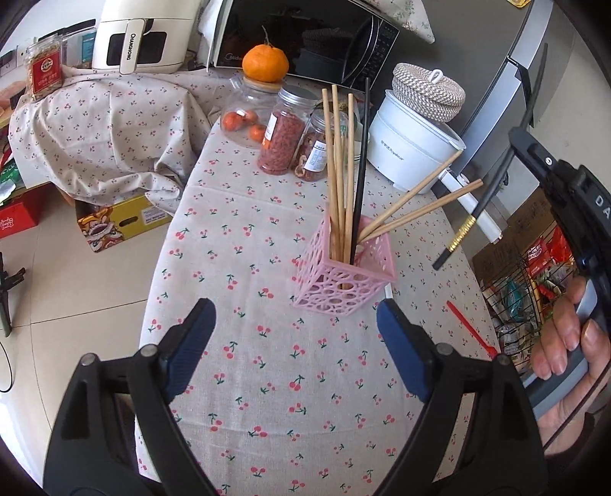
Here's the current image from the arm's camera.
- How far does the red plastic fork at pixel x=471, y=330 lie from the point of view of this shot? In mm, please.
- 312 mm.
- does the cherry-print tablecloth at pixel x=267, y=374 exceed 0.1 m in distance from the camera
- Yes.
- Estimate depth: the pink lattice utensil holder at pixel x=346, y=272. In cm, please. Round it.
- 20 cm.
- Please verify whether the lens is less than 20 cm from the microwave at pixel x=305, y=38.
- No.
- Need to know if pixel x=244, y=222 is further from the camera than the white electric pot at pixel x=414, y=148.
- No.
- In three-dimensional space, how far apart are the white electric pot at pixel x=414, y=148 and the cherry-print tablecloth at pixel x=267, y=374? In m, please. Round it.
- 0.47 m.
